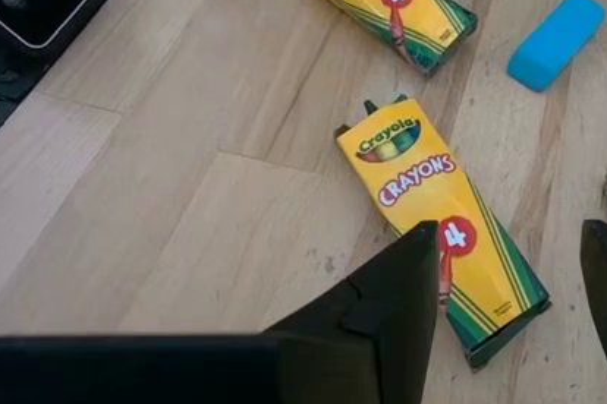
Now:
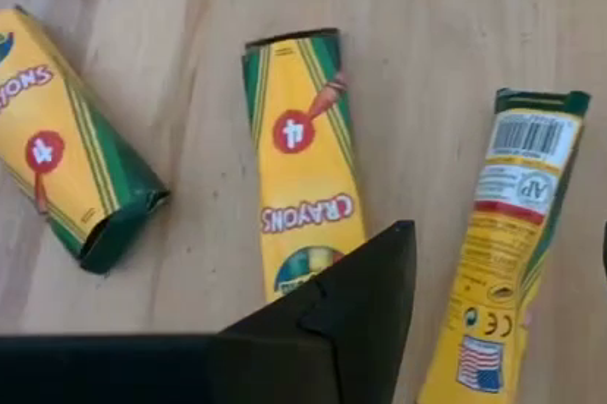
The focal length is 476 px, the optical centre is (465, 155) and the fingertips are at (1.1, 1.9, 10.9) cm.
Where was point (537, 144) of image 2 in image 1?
out of view
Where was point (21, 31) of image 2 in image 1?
[425, 120]
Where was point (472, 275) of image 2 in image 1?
out of view
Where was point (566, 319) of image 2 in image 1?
out of view
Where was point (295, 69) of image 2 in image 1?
out of view
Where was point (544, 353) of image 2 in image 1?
out of view
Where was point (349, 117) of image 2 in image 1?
out of view
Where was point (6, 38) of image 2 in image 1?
[414, 124]
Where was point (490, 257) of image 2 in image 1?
out of view
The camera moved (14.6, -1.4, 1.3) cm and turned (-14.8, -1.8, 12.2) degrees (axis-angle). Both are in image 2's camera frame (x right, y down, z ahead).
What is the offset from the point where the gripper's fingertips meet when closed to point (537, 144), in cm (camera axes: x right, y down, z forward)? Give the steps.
In image 1: out of view, so can't triangulate
Estimated depth ≈ 14.4 cm
Right of the camera = (x - centre x) * depth / focal length = (537 - 465) * 14.4 / 476 = 2.2 cm
Down from the camera = (y - centre y) * depth / focal length = (144 - 155) * 14.4 / 476 = -0.3 cm
From the fingertips = (right, down, depth) - fingertips = (2.2, -0.3, 14.4) - (1.1, 1.9, 10.9) = (1.1, -2.2, 3.5) cm
Between the fingers? no
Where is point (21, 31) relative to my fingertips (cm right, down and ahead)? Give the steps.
In image 1: (425, 120)
Lens distortion: small
With the camera's turn undone = (425, 120) rotated by (14.8, 1.8, -12.2) degrees = (418, 1)
Parallax in x = 418 - 21 = 397 px
Pixels from centre = 418 - 465 = -47 px
Depth = (focal length * move right - pixels from centre * move ahead) / parallax = (476 * 14.6 - (-47) * 1.3) / 397 = (6949.6 - (-61.1)) / 397 = 7010.7 / 397 = 17.7 cm
Right of the camera ≈ -16.7 cm
Down from the camera ≈ -4.7 cm
From the fingertips = (right, down, depth) - fingertips = (-16.7, -4.7, 17.7) - (1.1, 1.9, 10.9) = (-17.8, -6.6, 6.8) cm
Between the fingers? no
